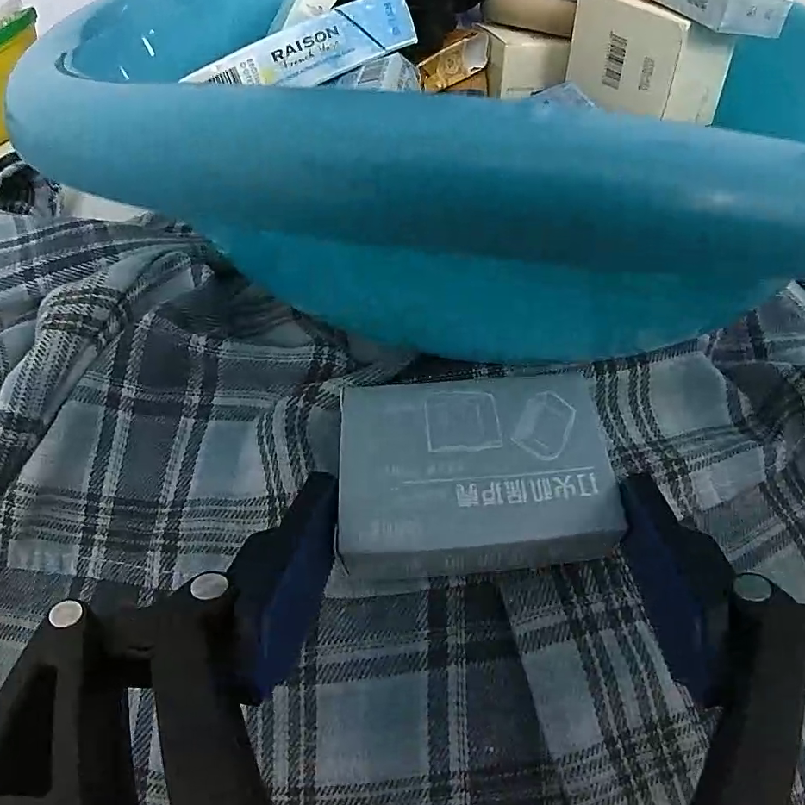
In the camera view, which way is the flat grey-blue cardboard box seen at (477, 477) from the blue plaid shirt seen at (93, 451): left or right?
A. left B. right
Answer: B. right
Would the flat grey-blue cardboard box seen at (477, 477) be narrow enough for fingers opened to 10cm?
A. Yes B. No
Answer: A. Yes
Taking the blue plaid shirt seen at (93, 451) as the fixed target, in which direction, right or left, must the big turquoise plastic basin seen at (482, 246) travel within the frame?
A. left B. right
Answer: A. left
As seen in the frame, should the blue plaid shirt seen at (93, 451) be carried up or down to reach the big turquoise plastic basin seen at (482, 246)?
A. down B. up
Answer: B. up
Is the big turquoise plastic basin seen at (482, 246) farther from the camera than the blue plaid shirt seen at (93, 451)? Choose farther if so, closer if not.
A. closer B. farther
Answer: A. closer
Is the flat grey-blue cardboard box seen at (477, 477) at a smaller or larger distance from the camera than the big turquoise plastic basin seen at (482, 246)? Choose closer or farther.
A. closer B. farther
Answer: B. farther
